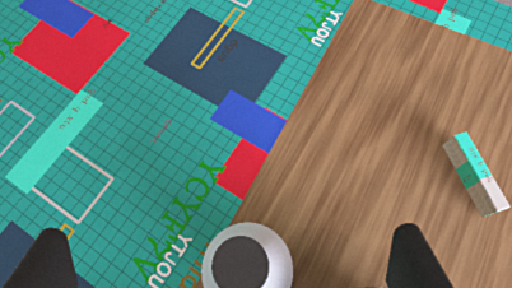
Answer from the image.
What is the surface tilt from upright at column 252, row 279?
roughly 90°

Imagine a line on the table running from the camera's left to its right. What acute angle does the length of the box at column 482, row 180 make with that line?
roughly 72°

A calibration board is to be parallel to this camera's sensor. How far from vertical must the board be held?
roughly 70°

